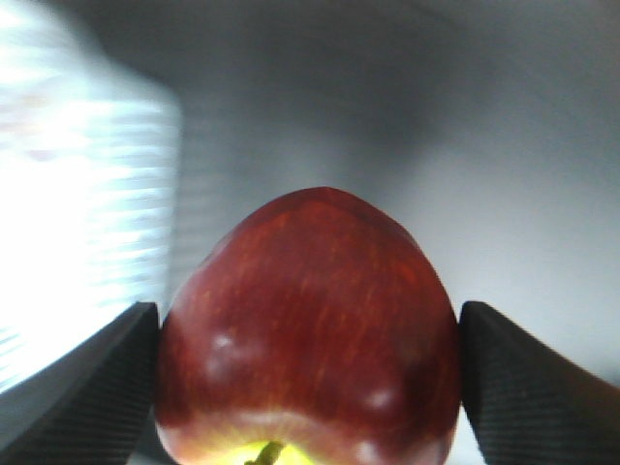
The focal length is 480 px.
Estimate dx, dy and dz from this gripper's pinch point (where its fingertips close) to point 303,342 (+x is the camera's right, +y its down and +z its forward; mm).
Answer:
(-2, -5, -24)

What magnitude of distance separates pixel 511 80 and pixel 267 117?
13.6 centimetres

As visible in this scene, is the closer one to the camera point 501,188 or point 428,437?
point 428,437

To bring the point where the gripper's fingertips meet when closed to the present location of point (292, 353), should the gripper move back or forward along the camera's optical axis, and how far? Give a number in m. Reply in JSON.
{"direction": "back", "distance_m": 0.025}

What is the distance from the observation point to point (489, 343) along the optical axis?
104mm

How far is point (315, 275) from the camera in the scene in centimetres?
10.5

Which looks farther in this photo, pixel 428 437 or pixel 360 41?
pixel 360 41

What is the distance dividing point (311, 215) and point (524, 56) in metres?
0.191

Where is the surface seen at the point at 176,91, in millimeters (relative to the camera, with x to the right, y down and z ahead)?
(-84, -80, 305)

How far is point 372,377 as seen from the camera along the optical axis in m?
0.096

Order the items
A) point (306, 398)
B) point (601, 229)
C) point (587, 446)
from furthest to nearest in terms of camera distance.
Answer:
point (601, 229), point (306, 398), point (587, 446)

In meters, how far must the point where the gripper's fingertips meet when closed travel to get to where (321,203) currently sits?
0.034

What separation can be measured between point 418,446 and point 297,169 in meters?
0.214

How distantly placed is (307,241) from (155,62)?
0.767 feet

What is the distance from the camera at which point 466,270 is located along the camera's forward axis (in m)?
0.290

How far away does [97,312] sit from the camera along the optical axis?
1.106 ft

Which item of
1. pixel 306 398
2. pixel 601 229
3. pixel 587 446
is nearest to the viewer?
pixel 587 446

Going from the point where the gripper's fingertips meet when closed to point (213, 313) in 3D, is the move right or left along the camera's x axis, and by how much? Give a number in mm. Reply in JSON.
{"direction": "left", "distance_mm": 21}

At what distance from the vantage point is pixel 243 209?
1.012 ft

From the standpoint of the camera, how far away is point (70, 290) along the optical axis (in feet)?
1.070

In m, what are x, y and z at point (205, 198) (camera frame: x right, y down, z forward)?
(-0.069, -0.014, 0.318)

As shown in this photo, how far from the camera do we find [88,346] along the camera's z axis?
93 millimetres

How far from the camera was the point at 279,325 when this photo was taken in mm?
99

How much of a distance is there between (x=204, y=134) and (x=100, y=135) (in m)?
0.060

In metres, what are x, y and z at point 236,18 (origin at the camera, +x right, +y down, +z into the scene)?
(-0.043, -0.116, 0.281)

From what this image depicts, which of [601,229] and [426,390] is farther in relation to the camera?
[601,229]

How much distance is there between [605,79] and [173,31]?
24.0cm
